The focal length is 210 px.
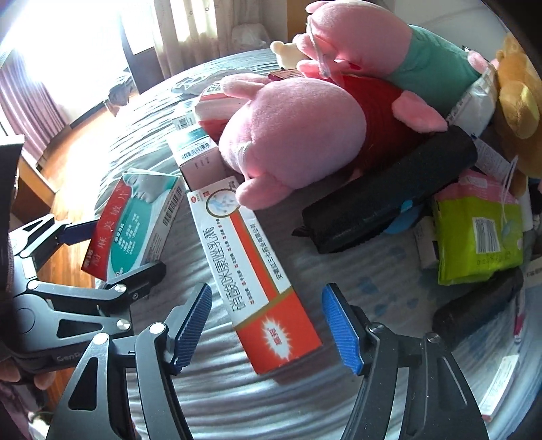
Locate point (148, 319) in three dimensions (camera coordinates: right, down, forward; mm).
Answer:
(-87, 65, 127)

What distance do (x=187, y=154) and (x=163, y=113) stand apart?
0.20 metres

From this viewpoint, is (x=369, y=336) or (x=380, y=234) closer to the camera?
(x=369, y=336)

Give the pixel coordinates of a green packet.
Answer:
(478, 237)

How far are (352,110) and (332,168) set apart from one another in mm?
37

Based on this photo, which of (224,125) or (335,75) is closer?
(335,75)

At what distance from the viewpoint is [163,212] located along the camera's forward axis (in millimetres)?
149

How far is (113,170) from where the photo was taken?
8.05 inches

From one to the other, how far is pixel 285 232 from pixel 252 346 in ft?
0.27

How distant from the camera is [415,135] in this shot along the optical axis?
0.378 feet

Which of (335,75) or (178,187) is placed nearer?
(335,75)

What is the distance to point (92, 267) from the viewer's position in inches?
4.90

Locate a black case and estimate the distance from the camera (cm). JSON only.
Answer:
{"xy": [390, 199], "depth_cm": 11.0}

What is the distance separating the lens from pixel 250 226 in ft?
0.43

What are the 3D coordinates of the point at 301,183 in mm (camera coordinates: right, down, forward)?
(20, -28, 119)

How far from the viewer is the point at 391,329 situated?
0.370ft

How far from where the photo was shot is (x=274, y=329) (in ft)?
0.34

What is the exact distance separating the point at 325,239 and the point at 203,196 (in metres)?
0.09

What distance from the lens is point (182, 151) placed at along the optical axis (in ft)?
0.49
